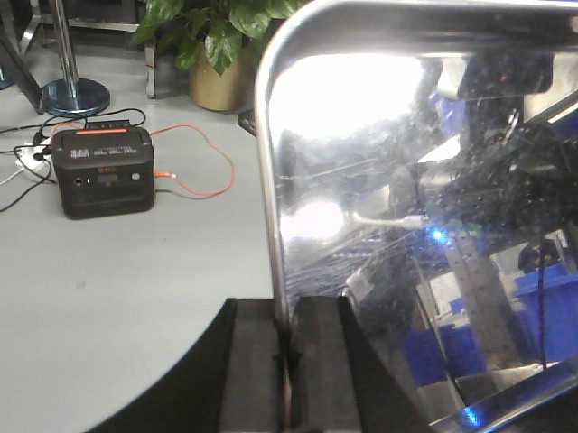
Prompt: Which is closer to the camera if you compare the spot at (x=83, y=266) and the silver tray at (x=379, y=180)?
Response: silver tray at (x=379, y=180)

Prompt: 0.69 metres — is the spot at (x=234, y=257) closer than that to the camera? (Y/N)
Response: N

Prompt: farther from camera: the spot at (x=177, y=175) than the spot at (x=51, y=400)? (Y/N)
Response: Y

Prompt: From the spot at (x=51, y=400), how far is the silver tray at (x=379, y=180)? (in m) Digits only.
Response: 1.243

